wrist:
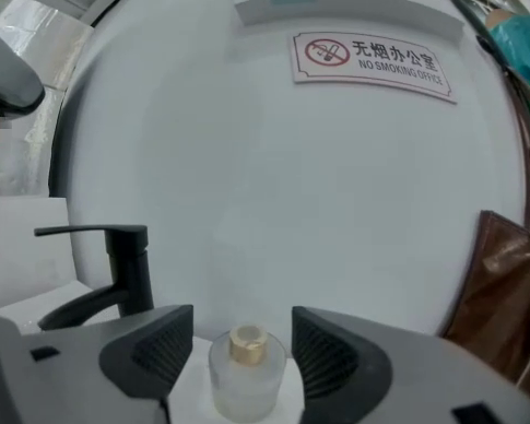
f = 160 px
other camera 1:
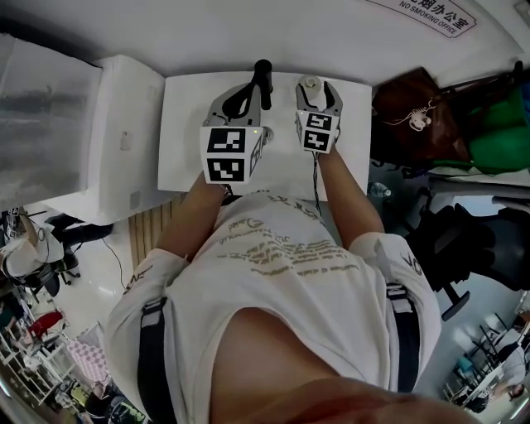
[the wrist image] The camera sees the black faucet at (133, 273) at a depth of 12.1 cm.
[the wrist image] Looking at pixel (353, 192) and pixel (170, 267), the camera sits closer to pixel (353, 192).
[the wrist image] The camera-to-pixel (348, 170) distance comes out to 18.9 cm.
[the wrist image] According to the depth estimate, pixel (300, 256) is 19.9 cm from the camera.
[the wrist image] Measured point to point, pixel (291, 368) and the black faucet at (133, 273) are 24.4 cm apart.
